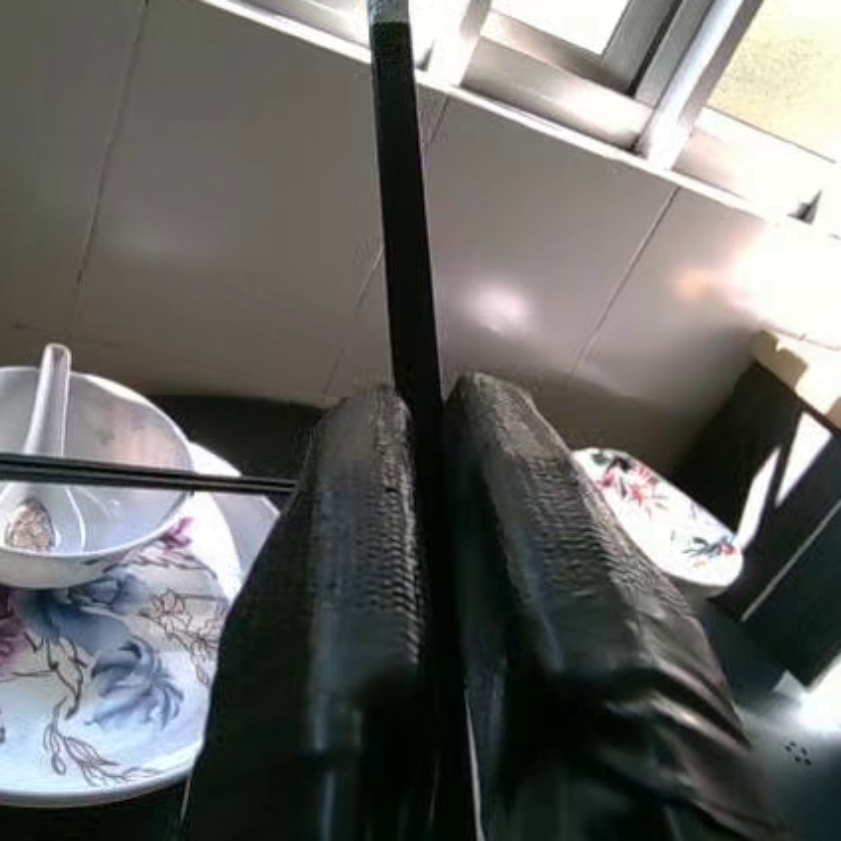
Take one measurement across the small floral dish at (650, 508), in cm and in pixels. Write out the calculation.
True size ≈ 13.1 cm
Edge pixels: (586, 449), (730, 582)
Size in the image = √((730 - 586)² + (582 - 449)²) = 196 px
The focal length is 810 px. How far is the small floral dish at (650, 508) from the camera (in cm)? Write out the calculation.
Distance from the camera = focal length × true size / size in the image = 810 × 13.1 / 196 = 54.1 cm
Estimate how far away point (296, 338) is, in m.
0.588
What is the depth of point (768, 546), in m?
0.639
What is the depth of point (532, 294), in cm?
61.7
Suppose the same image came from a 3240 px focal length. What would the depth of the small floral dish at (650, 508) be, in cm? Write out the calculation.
Distance from the camera = focal length × true size / size in the image = 3240 × 13.1 / 196 = 216.6 cm
